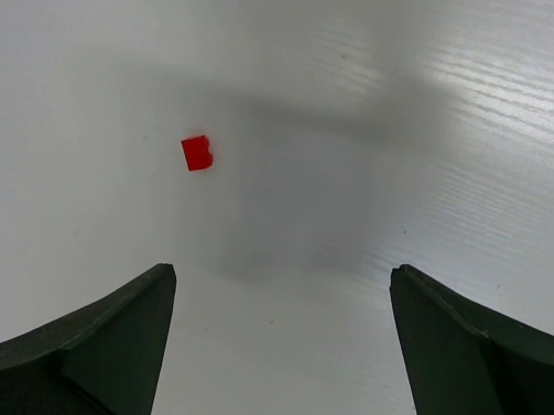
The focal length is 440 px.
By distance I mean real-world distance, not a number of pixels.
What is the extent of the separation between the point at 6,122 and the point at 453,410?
25.5 centimetres

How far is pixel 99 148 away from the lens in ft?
0.76

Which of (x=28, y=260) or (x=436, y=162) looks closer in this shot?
(x=436, y=162)

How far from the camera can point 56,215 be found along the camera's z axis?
25.3 cm

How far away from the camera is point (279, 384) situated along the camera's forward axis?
0.25 m

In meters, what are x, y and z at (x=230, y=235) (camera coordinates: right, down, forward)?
(-0.024, 0.014, 0.229)

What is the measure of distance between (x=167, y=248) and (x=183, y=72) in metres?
0.10

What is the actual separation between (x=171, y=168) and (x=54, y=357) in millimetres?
157

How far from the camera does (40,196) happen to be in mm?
252

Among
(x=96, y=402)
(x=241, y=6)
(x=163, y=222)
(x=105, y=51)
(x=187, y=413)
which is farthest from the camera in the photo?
(x=187, y=413)

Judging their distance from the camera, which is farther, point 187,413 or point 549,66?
point 187,413

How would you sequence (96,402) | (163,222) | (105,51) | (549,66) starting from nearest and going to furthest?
(96,402) → (549,66) → (105,51) → (163,222)

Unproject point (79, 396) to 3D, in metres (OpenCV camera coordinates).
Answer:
(-0.037, 0.036, 0.082)

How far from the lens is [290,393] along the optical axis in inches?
10.01

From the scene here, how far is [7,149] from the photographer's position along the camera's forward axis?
0.25 m

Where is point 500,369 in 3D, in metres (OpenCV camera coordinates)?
(0.039, 0.028, 0.073)

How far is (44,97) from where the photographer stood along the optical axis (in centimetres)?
22.9

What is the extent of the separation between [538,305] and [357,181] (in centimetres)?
10.4

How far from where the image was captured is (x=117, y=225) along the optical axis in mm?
245

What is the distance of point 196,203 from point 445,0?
14.7 cm

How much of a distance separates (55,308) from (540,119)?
289mm

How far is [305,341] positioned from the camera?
23.9 centimetres

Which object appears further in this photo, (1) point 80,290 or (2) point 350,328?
(1) point 80,290
